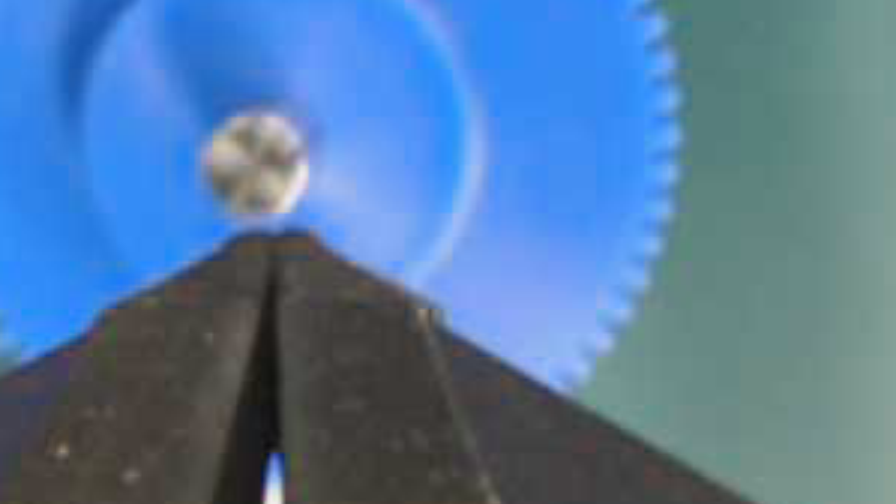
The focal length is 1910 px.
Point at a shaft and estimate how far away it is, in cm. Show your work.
Position in the image: (259, 163)
Opposite edges: (199, 165), (310, 165)
Apparent size = 310 − 199 = 111 px
True size ≈ 1.3 cm
Depth = focal length × true size / apparent size = 1910 × 1.3 / 111 = 22.4 cm
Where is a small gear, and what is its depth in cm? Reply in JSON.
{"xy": [301, 73], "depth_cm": 23.4}
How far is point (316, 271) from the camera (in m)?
0.148
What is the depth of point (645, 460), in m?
0.107
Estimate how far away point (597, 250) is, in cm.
24.0
